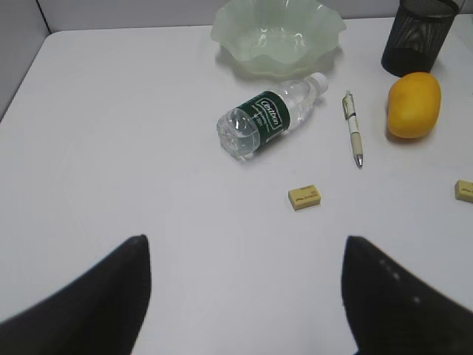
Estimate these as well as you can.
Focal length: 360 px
how much left or right till im lined up with the pen
Tell me briefly. Answer: Approximately 154 mm to the right.
Sideways distance, fingertips to the small yellow eraser at (463,188)? Tell me briefly. Answer: Roughly 255 mm to the right.
Robot self-check: advance 630 mm in gripper direction; still short of the small yellow eraser at (463,188)? Write 1 for yes and 0 for no. Answer: 0
